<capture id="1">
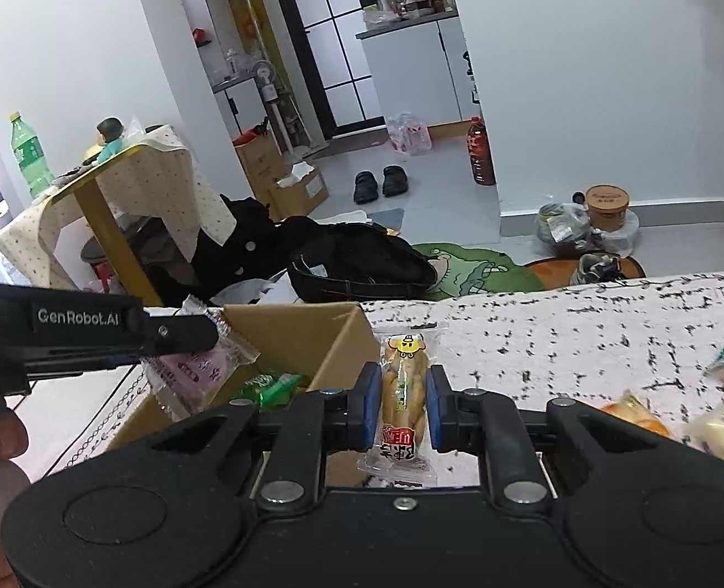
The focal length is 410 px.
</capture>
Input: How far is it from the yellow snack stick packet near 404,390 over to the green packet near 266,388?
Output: 9.8 inches
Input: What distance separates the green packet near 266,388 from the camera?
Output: 13.7 inches
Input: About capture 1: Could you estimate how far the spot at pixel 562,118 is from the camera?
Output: 40.7 inches
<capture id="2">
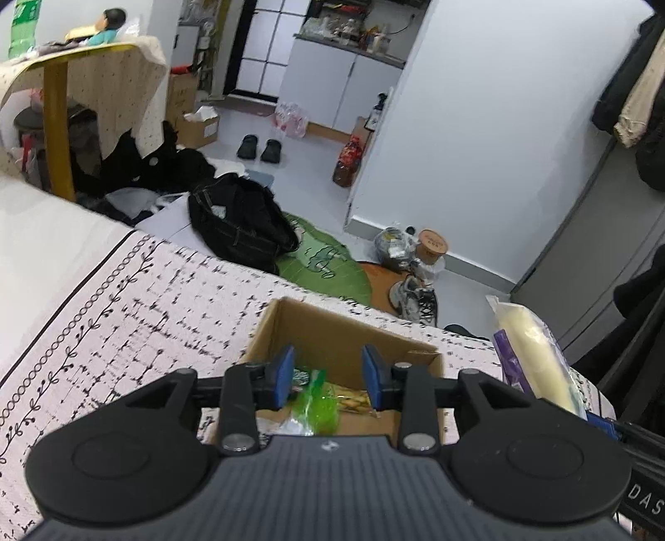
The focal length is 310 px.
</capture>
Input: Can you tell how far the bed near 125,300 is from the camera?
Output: 12.1 inches
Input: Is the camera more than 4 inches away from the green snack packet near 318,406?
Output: yep
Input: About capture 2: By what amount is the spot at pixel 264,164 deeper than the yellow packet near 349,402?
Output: 53.5 inches
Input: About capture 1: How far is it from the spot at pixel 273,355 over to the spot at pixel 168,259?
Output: 58.4 inches
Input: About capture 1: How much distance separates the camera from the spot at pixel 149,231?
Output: 56.5 inches
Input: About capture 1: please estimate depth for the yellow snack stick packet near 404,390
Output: 4.9 inches
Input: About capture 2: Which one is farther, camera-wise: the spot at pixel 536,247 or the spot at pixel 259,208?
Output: the spot at pixel 536,247
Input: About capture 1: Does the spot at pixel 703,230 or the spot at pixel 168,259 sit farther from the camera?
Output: the spot at pixel 168,259
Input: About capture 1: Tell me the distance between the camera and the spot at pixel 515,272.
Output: 44.7 inches
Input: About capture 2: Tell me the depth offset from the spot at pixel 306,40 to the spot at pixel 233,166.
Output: -11.9 inches
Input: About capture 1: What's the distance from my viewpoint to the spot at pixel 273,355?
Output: 14.6 inches
